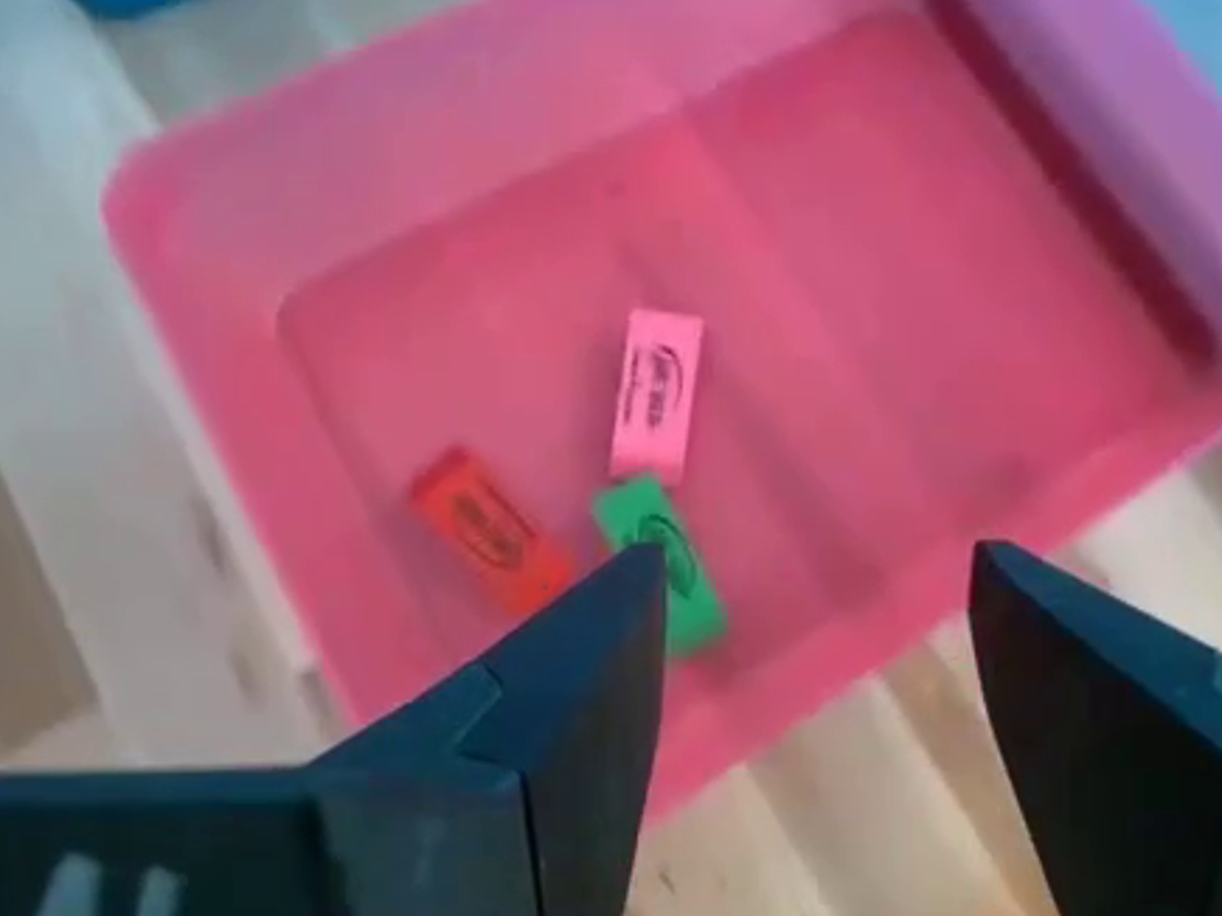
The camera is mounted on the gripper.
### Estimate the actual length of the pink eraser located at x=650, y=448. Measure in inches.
1.8

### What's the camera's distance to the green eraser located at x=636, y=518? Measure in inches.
9.9

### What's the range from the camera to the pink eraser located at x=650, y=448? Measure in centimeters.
25.7

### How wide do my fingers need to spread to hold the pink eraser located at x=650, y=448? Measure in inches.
0.8

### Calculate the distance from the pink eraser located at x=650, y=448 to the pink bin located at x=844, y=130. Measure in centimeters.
12.7

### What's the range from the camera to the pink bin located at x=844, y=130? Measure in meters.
0.300

